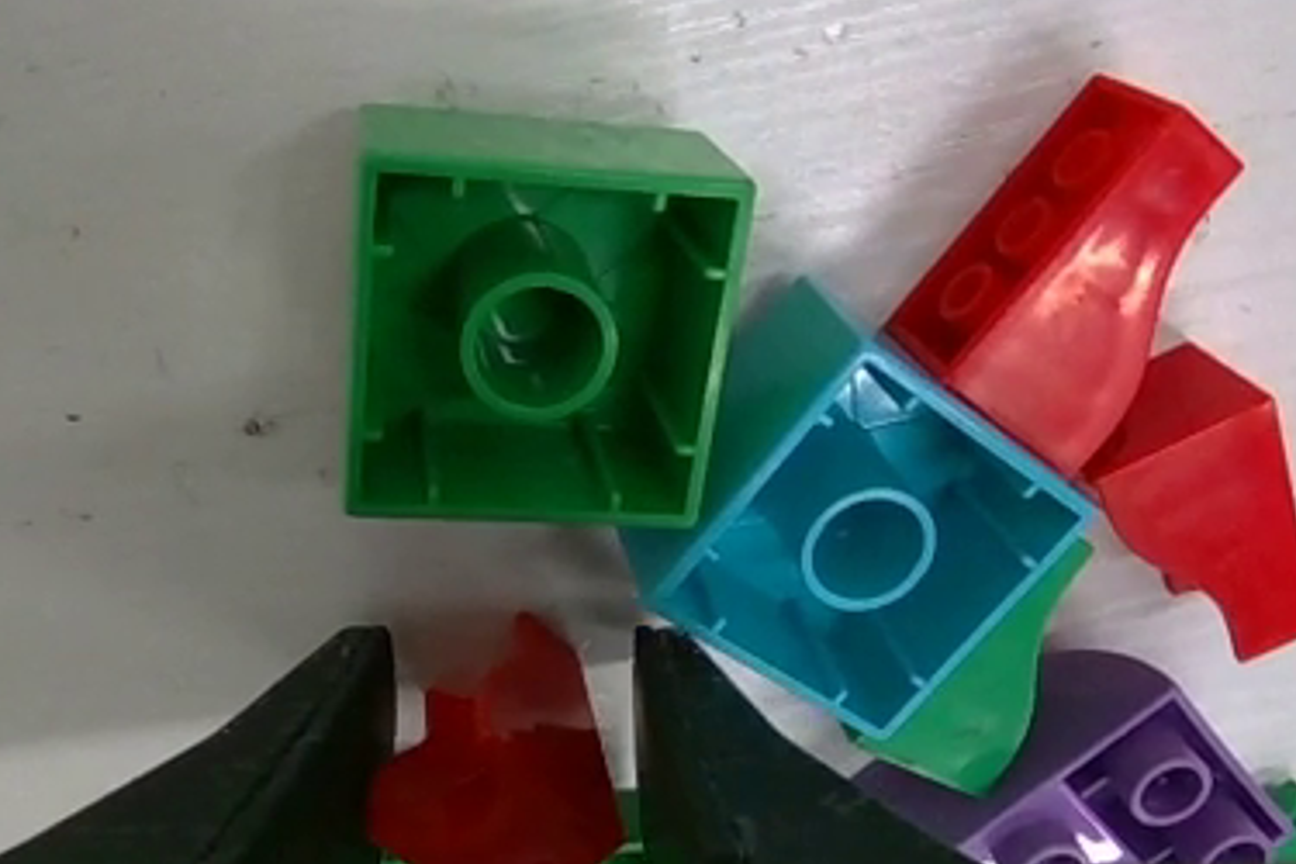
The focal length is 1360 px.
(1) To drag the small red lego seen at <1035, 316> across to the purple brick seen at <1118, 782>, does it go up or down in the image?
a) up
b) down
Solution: b)
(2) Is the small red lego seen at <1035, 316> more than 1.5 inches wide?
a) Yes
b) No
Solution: b)
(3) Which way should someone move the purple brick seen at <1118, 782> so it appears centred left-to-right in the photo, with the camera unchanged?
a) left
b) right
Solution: a)
